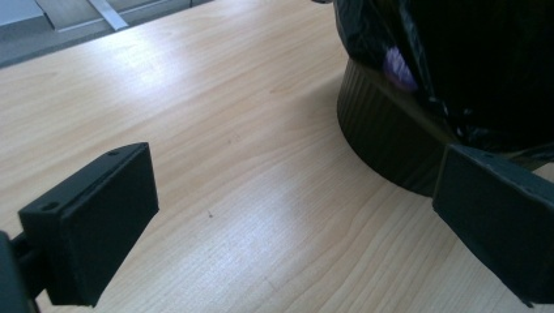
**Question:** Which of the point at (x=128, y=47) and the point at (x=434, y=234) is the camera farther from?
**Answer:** point at (x=128, y=47)

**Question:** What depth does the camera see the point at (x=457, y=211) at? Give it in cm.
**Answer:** 8.1

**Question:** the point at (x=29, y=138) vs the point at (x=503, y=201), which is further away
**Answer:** point at (x=29, y=138)

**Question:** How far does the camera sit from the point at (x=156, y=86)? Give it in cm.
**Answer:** 32.1

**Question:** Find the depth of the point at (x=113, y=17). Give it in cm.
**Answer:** 141.6

